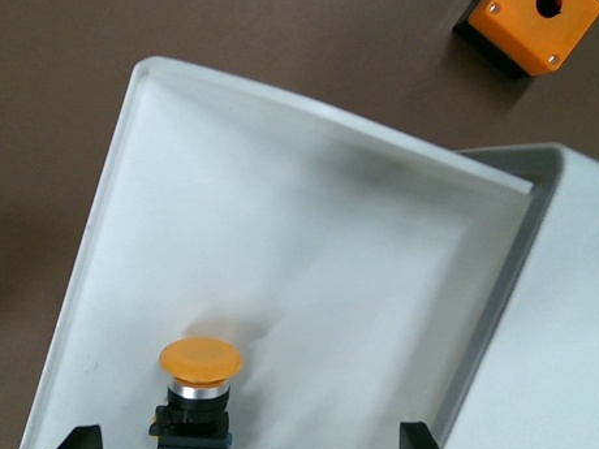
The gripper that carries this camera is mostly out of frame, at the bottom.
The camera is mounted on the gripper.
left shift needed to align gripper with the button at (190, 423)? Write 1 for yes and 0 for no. 1
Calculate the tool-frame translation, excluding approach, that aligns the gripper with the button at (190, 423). left by 31 mm; down by 27 mm
